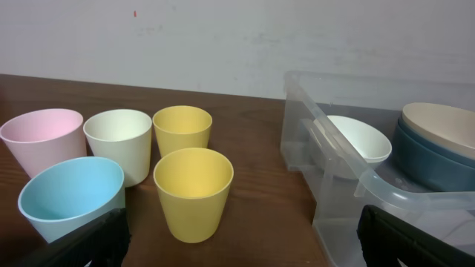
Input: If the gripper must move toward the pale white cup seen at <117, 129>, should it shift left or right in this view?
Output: left
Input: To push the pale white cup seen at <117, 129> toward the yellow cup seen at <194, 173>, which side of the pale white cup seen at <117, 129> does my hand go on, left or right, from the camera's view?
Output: left
